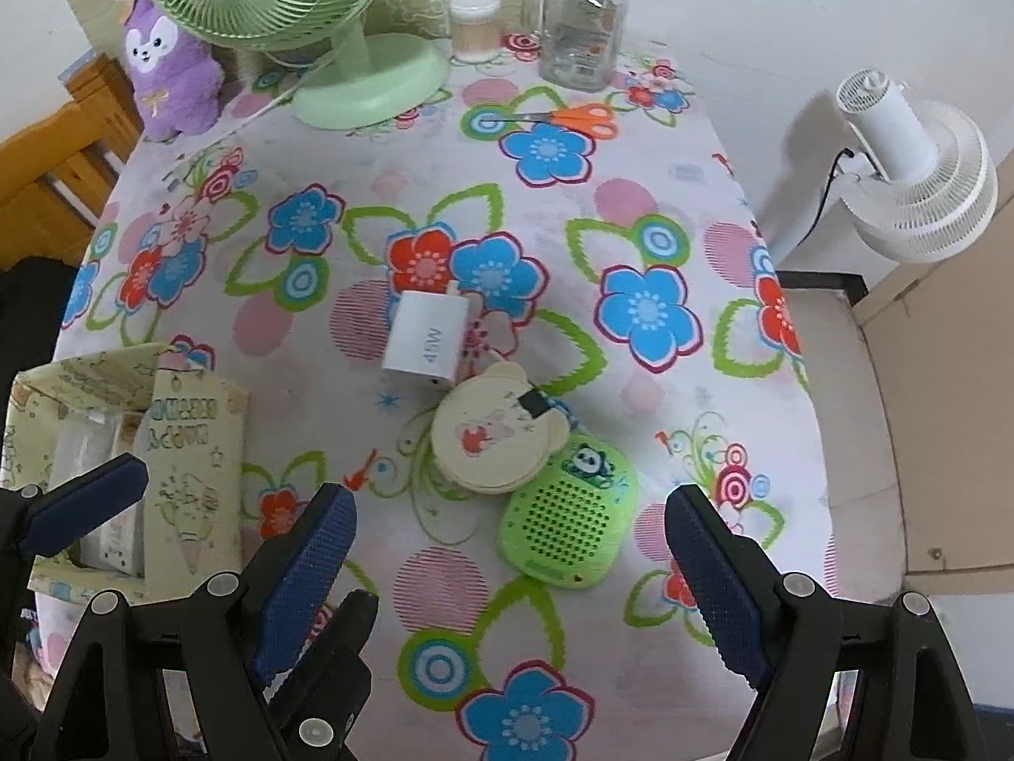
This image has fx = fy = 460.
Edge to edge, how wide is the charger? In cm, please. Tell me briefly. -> Roughly 4.8 centimetres.
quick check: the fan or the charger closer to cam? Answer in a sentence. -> The charger is closer.
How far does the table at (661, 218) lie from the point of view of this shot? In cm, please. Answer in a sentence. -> It's roughly 34.3 centimetres from the lens.
